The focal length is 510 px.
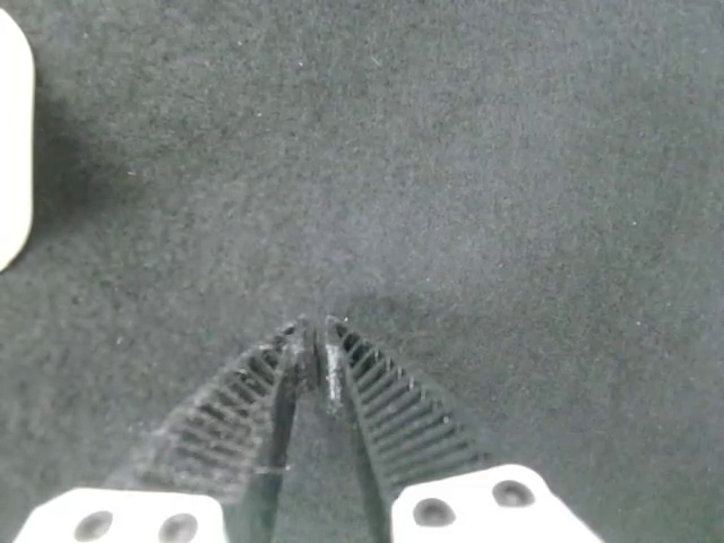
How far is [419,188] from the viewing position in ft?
0.47

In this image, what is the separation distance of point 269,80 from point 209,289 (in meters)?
0.06

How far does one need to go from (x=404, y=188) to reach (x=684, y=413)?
10.4 centimetres

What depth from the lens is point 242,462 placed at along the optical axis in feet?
0.28

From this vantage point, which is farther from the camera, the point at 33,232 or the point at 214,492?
the point at 33,232

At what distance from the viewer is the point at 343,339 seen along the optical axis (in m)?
0.12

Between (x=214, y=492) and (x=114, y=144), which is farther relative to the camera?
(x=114, y=144)

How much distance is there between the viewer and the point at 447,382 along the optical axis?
143mm

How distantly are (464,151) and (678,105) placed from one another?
6.5 centimetres

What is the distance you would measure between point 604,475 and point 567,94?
0.11 meters

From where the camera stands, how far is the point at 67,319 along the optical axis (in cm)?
13.4

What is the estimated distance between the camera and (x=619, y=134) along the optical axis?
0.486 feet

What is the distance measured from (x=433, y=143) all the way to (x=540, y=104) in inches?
1.29

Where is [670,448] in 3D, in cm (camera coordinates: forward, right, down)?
(14.7, 9.0, 5.3)

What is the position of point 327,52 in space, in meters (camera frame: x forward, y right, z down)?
(0.141, -0.008, -0.058)

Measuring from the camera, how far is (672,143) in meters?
0.15

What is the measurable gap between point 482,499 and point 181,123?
0.12 m

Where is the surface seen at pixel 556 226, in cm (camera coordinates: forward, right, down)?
(14.6, 5.7, -1.0)

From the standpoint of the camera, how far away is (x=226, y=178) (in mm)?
138

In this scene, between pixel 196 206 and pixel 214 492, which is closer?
pixel 214 492

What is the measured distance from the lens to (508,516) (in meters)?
0.08
